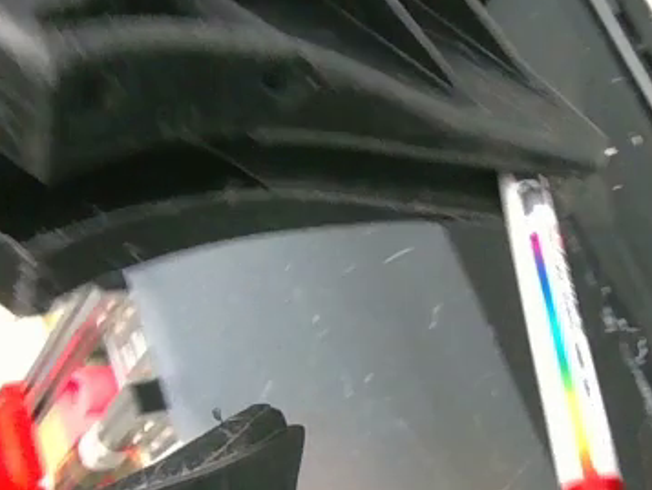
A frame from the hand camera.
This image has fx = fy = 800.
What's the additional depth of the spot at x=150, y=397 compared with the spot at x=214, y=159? 56.9cm
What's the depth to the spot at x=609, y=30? 35.4cm
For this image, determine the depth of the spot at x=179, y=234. 16.1cm
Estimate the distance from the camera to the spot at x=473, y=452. 42.7cm
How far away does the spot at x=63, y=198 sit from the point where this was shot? 14.7cm
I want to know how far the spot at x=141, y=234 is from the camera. 15.5cm
